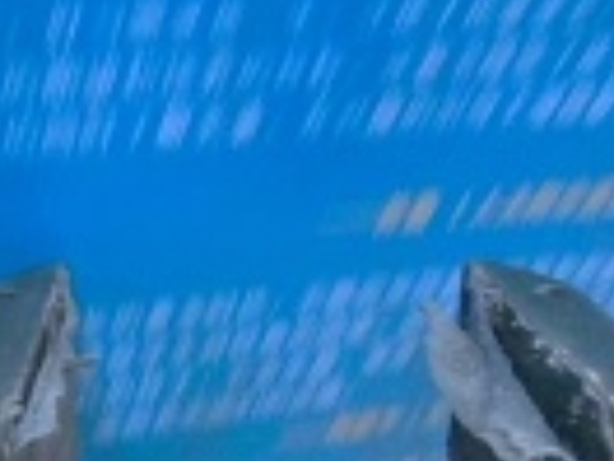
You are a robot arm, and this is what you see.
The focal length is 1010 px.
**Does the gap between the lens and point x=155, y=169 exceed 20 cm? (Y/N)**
N

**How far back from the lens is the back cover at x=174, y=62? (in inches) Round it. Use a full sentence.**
Measured from the camera, the back cover at x=174, y=62 is 4 in away.

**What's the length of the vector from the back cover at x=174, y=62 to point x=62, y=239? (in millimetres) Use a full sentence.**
Measured in 3D, the distance from the back cover at x=174, y=62 to point x=62, y=239 is 19 mm.

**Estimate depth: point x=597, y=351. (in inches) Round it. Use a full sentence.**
The z-distance from the camera to point x=597, y=351 is 3 in.

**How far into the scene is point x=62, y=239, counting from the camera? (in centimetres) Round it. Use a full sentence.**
The camera sees point x=62, y=239 at a depth of 9 cm.

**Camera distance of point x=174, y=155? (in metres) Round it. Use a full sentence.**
Along the camera's viewing axis, point x=174, y=155 is 0.09 m out.

